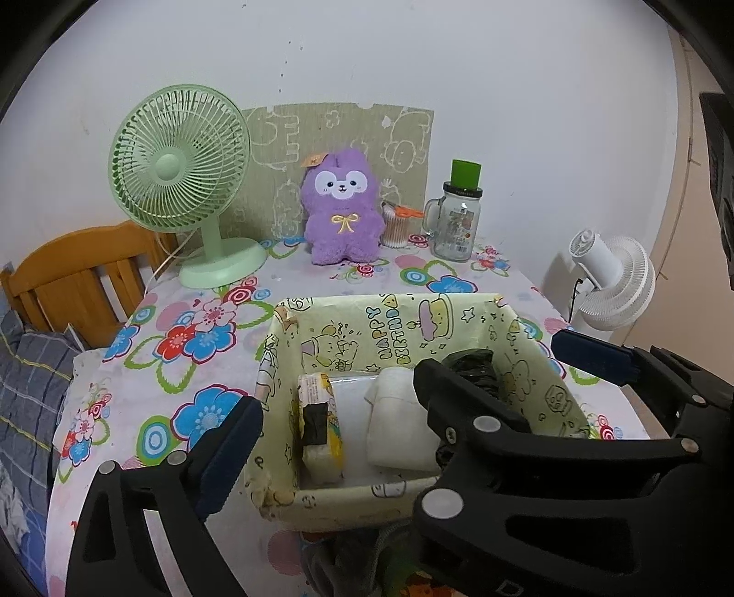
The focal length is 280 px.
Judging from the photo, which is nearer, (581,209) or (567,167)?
(567,167)

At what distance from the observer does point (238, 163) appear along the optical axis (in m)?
0.307

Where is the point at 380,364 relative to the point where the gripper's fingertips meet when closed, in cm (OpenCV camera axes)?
(1.1, 0.6, 13.0)

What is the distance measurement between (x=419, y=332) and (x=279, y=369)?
126 mm

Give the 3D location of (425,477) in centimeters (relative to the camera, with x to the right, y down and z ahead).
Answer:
(4.4, 12.3, 19.5)

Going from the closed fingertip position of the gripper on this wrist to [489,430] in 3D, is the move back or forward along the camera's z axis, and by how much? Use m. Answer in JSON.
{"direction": "back", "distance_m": 0.069}

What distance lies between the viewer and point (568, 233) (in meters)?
0.669

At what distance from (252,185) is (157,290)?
27.9 centimetres

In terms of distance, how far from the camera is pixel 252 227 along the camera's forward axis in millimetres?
549

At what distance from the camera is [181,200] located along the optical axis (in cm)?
29.0

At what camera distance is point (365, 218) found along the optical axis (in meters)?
0.458

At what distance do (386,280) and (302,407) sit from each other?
292 mm

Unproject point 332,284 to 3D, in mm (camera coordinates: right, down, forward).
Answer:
(-57, -56, 430)

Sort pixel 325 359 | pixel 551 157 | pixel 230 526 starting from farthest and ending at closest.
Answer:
1. pixel 551 157
2. pixel 325 359
3. pixel 230 526

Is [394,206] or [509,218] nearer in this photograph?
[394,206]

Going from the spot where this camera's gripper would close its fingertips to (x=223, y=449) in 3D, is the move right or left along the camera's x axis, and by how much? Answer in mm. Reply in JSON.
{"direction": "left", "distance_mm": 47}

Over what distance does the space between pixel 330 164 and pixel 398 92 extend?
8.31 inches

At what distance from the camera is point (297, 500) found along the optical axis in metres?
0.100

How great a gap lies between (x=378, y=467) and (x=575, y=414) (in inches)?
5.94

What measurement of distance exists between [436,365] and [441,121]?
0.578 m

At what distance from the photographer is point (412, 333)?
246 millimetres

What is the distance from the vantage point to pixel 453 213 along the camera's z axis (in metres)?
0.462

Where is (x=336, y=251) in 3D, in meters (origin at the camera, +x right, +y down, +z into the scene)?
(-0.056, -0.115, 0.462)

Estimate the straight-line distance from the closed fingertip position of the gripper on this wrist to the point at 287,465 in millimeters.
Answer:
77

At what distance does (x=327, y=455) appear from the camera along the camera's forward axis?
0.163 meters

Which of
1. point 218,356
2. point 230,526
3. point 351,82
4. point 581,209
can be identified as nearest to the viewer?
point 230,526

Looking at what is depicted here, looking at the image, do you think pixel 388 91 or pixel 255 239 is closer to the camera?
pixel 388 91
